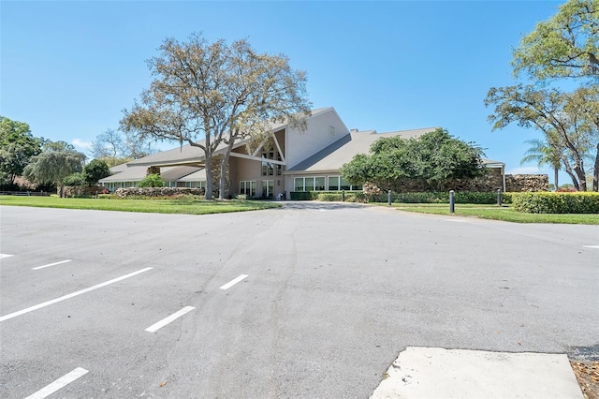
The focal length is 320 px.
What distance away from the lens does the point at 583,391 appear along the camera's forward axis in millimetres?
2113

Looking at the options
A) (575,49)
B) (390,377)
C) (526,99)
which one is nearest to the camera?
(390,377)

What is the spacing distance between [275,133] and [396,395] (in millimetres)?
30946

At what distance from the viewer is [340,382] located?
223 cm

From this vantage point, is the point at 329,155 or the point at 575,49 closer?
the point at 575,49

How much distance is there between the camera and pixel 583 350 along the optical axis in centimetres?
265

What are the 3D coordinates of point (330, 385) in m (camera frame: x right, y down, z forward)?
(0.21, 1.27, 2.20)

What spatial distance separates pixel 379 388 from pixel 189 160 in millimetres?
28387

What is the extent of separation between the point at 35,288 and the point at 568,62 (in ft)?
88.5

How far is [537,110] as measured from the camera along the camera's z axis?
78.4 ft

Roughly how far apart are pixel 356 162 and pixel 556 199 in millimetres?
13210

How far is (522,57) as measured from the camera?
21.1m

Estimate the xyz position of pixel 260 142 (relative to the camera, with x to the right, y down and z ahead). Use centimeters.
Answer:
(-290, -422, 2402)

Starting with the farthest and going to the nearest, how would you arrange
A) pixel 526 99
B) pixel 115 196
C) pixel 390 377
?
pixel 115 196 > pixel 526 99 > pixel 390 377

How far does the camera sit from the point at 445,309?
352 cm

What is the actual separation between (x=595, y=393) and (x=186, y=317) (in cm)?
333

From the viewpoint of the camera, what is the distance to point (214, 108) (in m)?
22.7

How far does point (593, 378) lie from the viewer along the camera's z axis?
7.41ft

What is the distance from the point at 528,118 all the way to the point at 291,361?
94.3ft

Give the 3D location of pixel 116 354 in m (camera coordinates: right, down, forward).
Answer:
(-1.49, 1.26, 2.62)

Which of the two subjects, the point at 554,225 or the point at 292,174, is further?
the point at 292,174

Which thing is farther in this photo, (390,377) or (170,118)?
(170,118)

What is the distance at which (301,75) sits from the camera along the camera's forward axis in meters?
23.5
